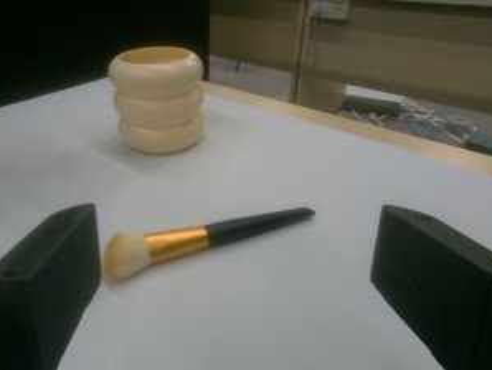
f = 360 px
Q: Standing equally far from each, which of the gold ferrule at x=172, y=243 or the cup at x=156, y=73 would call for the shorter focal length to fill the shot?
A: the cup
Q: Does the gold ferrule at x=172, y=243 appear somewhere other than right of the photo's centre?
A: yes
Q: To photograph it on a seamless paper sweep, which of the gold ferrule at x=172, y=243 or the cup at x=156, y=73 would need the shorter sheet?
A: the gold ferrule
